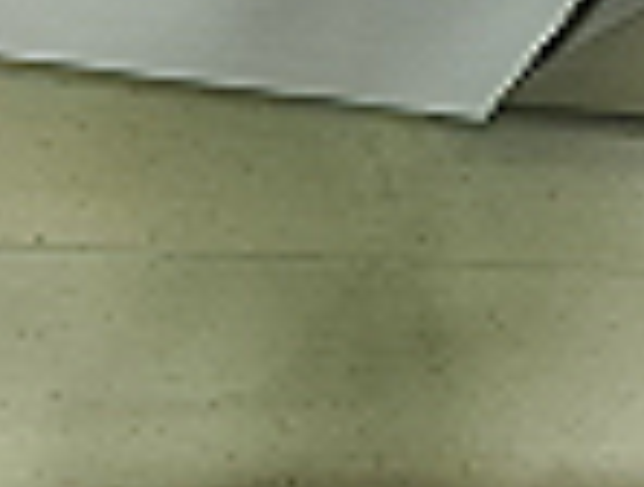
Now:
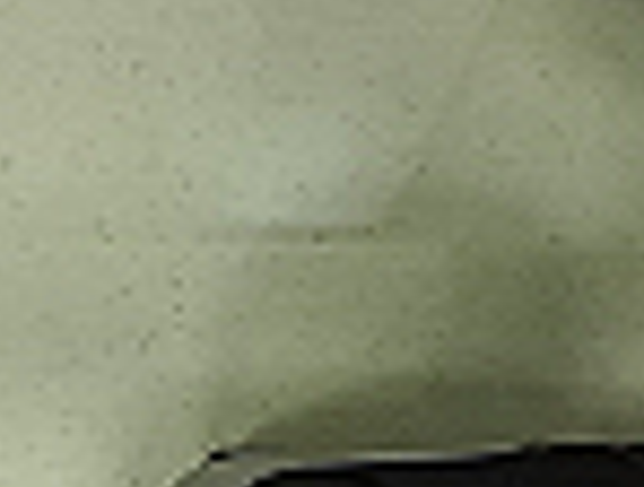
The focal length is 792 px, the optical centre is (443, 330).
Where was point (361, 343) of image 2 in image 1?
[224, 450]
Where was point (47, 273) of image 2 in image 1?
out of view
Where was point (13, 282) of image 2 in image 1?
out of view
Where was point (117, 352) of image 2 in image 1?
out of view
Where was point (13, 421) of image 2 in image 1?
out of view
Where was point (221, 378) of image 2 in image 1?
out of view
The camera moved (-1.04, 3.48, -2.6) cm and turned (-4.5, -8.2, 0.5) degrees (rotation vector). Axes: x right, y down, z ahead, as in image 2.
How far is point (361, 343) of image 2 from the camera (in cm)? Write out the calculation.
In image 1: (224, 450)
Lens distortion: small
With the camera's turn undone = (224, 450) rotated by (4.5, 8.2, -0.5) degrees = (344, 386)
Disparity in y = 386 - 343 = 43 px
Pixels from centre = 386 - 330 = 56 px
Depth = (focal length · move down - pixels from centre · move ahead) / disparity = (792 · 3.48 - 56 · (-2.6)) / 43 = (2756.16 - (-145.6)) / 43 = 2901.76 / 43 = 67.5 cm
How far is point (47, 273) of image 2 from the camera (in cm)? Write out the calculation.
In image 1: out of view, so can't triangulate
Depth by eye ≈ 61.7 cm
